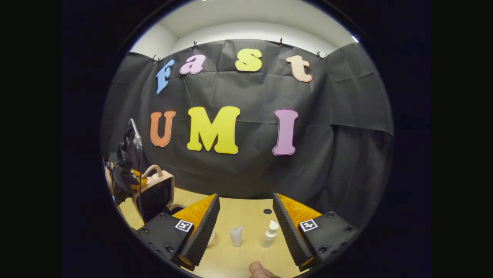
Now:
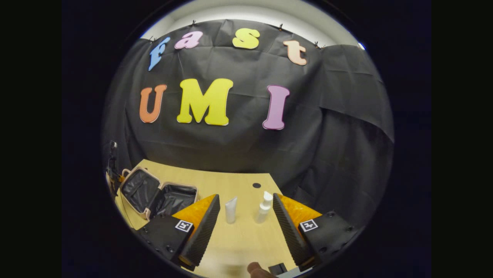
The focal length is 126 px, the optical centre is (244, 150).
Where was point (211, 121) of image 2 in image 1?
[220, 149]
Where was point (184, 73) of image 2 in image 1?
[191, 101]
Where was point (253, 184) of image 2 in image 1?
[264, 210]
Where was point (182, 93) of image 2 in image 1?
[191, 121]
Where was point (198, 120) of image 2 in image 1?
[207, 148]
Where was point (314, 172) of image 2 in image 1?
[328, 194]
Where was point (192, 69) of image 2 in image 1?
[198, 96]
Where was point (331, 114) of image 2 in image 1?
[342, 129]
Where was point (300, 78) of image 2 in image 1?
[308, 97]
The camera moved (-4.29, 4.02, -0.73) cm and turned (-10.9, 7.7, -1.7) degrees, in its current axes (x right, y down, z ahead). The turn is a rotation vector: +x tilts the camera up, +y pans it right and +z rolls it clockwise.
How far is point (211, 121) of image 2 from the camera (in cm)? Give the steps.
In image 1: (220, 149)
Lens distortion: too large to triangulate
Depth ~ 72.8 cm
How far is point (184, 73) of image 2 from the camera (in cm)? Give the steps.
In image 1: (191, 101)
Lens distortion: too large to triangulate
Depth ~ 59.8 cm
